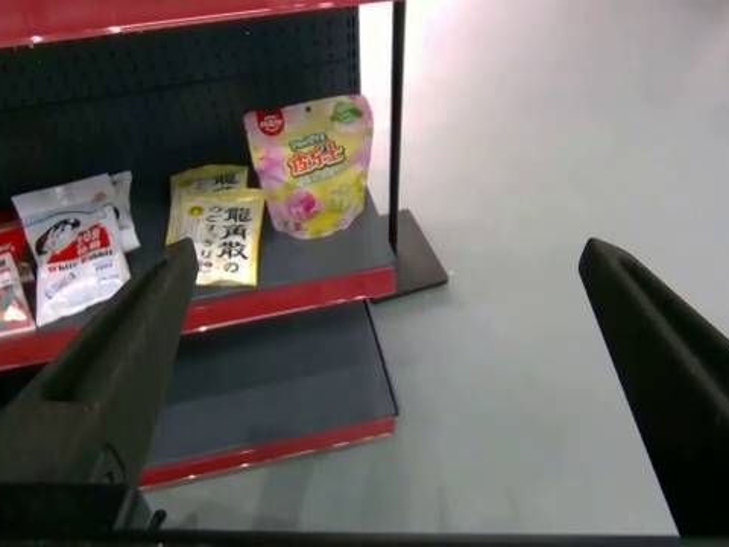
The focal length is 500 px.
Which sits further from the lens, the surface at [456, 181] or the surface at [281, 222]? surface at [456, 181]
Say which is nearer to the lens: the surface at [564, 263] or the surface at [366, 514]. surface at [366, 514]
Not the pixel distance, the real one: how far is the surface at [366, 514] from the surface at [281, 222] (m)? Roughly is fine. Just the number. 0.6
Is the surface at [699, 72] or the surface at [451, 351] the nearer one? surface at [451, 351]
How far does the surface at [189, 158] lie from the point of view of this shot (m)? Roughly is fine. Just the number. 0.9
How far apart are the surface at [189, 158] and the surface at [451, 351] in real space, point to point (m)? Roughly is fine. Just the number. 0.8
